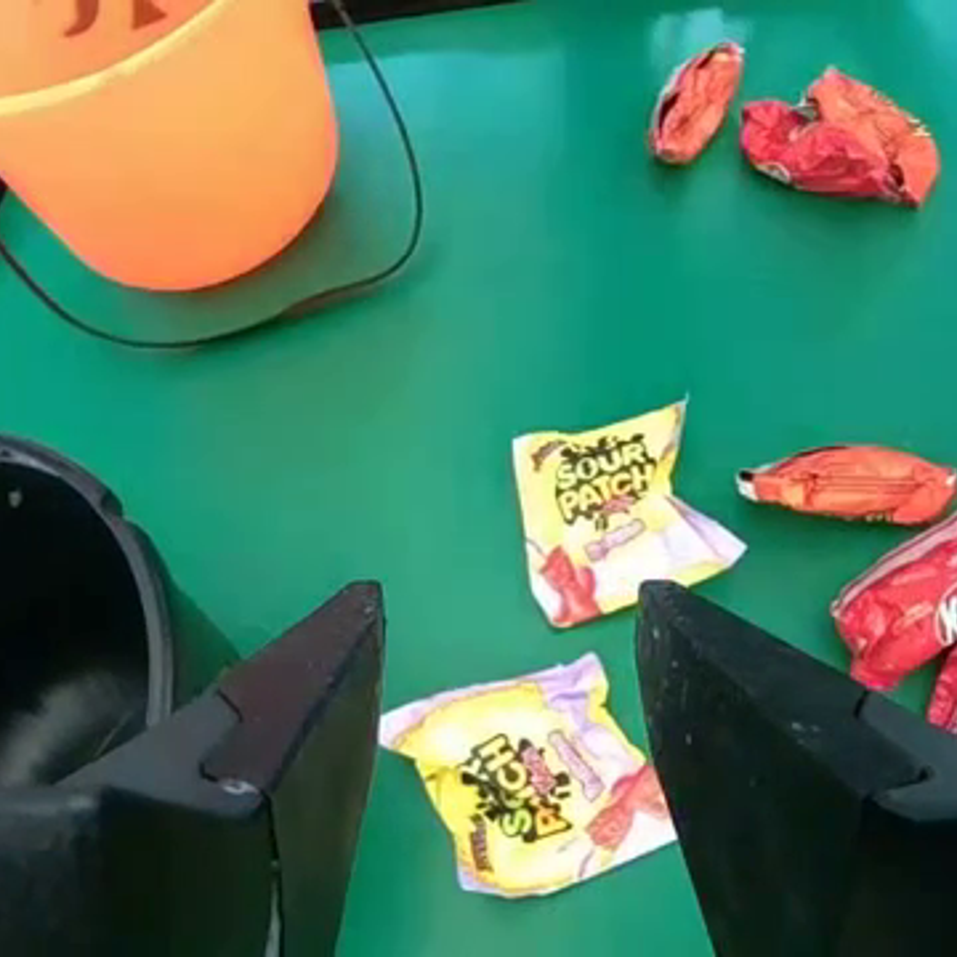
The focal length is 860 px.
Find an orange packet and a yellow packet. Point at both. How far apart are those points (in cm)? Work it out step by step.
Orange packet: at (873, 482), depth ~ 28.9 cm
Yellow packet: at (535, 774), depth ~ 27.0 cm
Gap across the image ~ 14.9 cm
Depth gap = 28.9 - 27.0 = 1.9 cm
Straight-line distance = sqrt(gap across the image**2 + depth gap**2) = sqrt(14.9**2 + 1.9**2) = 15.0 cm
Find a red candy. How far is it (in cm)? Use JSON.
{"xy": [955, 572], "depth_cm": 27.2}
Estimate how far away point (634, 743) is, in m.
0.285
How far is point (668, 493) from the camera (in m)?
0.315
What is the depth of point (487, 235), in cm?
41.1
